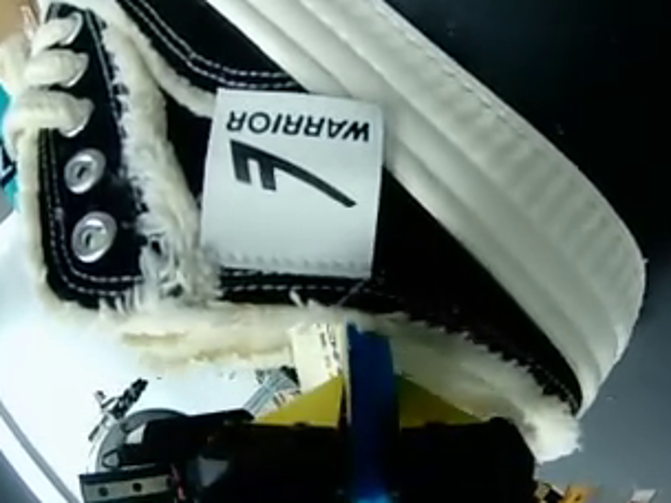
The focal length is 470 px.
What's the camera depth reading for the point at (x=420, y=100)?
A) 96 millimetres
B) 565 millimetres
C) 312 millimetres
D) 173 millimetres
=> A
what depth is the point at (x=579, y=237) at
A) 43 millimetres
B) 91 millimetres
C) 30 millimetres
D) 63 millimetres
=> B
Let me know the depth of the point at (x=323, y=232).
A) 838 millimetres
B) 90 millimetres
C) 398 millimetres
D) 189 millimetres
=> B
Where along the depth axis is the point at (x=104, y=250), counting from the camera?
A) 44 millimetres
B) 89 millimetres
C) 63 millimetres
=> B
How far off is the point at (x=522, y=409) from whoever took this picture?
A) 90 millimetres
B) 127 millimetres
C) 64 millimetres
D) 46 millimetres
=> A
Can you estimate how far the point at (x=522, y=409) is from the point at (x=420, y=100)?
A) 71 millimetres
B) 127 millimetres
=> A
